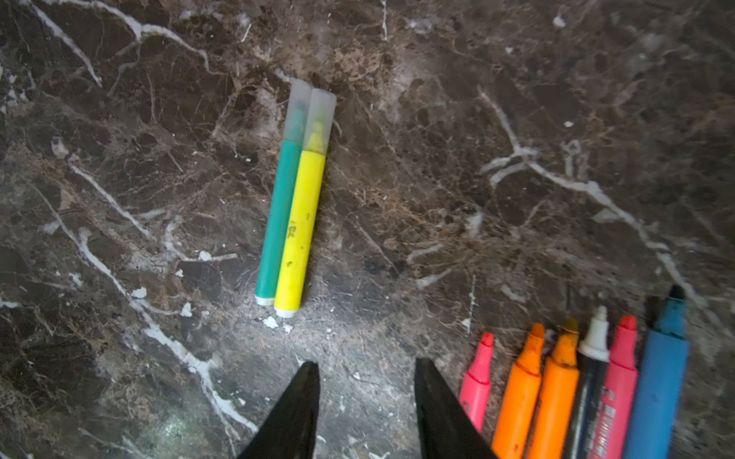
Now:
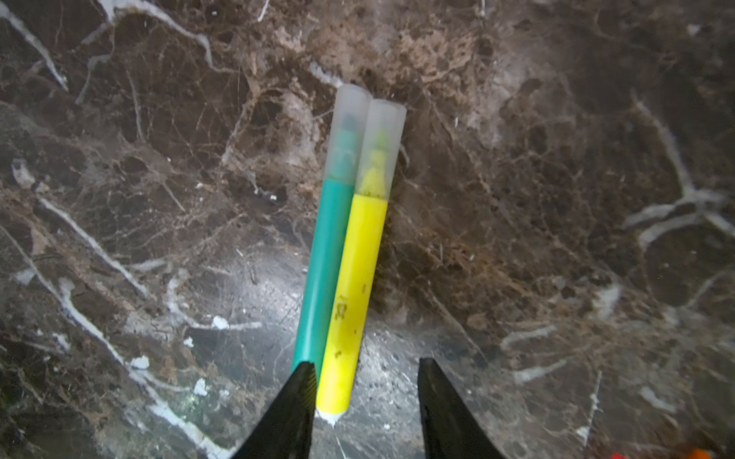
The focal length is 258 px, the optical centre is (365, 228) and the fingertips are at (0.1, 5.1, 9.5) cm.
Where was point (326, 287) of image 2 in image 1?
[282, 218]
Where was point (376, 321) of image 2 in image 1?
[320, 248]
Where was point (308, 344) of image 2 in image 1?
[268, 262]
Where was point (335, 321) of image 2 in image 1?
[287, 240]
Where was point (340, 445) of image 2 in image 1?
[293, 348]
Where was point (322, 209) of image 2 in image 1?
[280, 162]
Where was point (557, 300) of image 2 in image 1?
[442, 225]
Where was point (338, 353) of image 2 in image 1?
[289, 262]
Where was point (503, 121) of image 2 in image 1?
[401, 105]
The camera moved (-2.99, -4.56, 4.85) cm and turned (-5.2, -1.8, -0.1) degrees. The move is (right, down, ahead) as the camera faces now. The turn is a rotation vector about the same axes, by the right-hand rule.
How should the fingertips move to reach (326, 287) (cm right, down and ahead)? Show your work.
Match in image 1: (282, 218)
Lens distortion: small
Without the rotation = (282, 218) rotated by (5.2, 1.8, 0.1) degrees = (290, 194)
Disparity in y = 194 − 287 = -93 px
Pixels from centre = 194 − 228 = -34 px
Depth = (focal length × move down − pixels from centre × move ahead) / disparity = (258 × (-4.56) − (-34) × 4.85) / (-93) = (-1176.48 − (-164.9)) / (-93) = -1011.58 / (-93) = 10.9 cm
Right of the camera = (x − centre x) × depth / focal length = (326 − 365) × 10.9 / 258 = -1.6 cm
Down from the camera = (y − centre y) × depth / focal length = (287 − 228) × 10.9 / 258 = 2.5 cm
Offset = (right, down, depth) − fingertips = (-1.6, 2.5, 10.9) − (0.1, 5.1, 9.5) = (-1.7, -2.6, 1.4) cm
Would closing now pinch that exact spot? no
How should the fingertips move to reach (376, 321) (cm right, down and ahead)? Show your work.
Match in image 1: (320, 248)
Lens distortion: small
Without the rotation = (320, 248) rotated by (5.2, 1.8, 0.1) degrees = (328, 224)
Disparity in y = 224 − 321 = -97 px
Pixels from centre = 224 − 228 = -4 px
Depth = (focal length × move down − pixels from centre × move ahead) / disparity = (258 × (-4.56) − (-4) × 4.85) / (-97) = (-1176.48 − (-19.4)) / (-97) = -1157.08 / (-97) = 11.9 cm
Right of the camera ≈ 0.5 cm
Down from the camera ≈ 4.1 cm
Offset = (right, down, depth) − fingertips = (0.5, 4.1, 11.9) − (0.1, 5.1, 9.5) = (0.4, -1.0, 2.4) cm
Would closing now pinch that exact spot? no
